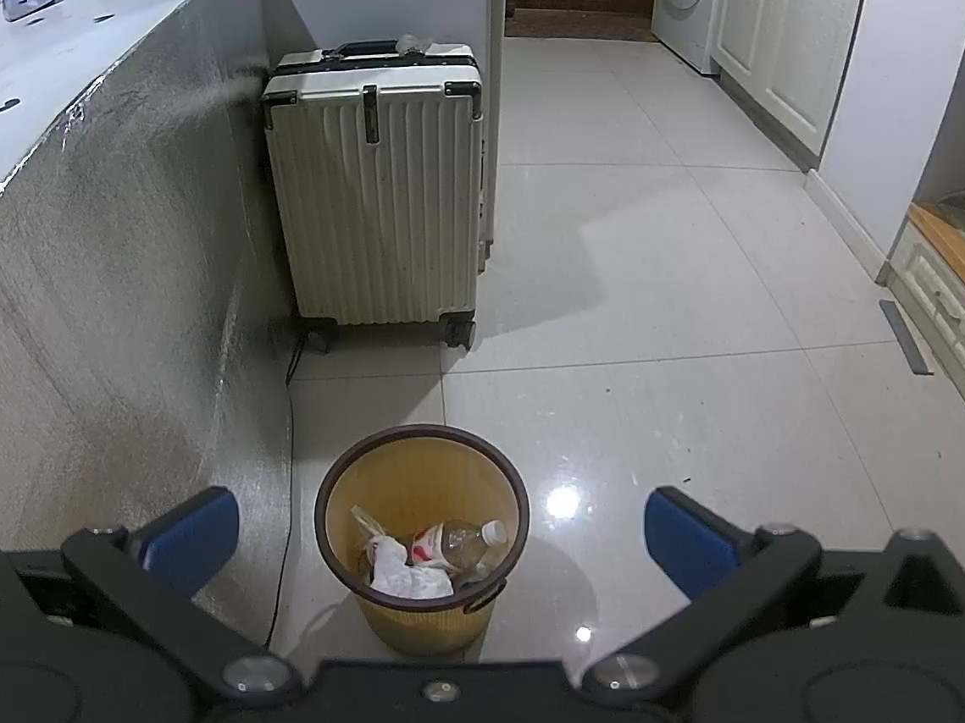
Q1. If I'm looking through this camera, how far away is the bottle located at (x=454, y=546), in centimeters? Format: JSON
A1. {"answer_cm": 77.5}

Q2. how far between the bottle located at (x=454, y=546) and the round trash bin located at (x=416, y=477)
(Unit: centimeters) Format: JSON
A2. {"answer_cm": 10.5}

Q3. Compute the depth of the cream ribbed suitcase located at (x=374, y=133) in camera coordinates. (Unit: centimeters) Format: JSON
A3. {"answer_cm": 92.9}

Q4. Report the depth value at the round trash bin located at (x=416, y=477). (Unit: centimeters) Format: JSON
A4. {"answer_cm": 81.5}

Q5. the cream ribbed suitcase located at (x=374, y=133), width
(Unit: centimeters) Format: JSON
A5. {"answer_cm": 34.0}

